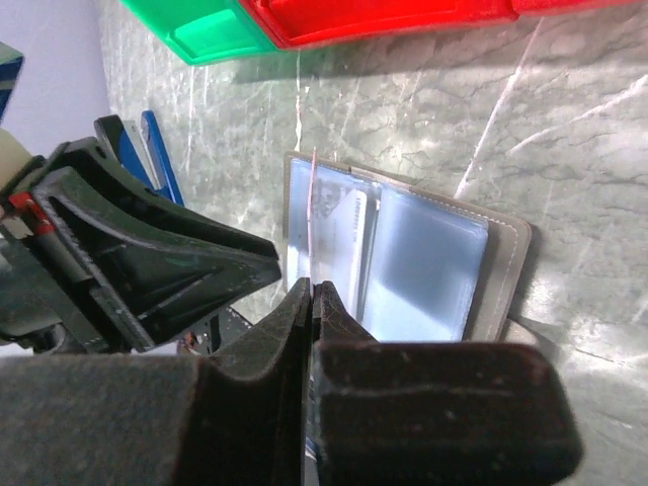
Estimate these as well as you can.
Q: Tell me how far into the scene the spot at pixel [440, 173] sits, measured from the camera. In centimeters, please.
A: It's roughly 17.6 cm from the lens.
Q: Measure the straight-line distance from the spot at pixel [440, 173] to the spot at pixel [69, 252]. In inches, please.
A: ~6.6 in
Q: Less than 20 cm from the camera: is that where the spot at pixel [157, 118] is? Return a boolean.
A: false
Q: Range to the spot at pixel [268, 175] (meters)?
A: It's roughly 0.288 m from the lens.
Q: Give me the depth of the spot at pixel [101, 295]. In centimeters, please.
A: 18.5 cm.
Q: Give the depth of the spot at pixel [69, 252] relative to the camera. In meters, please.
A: About 0.172 m.
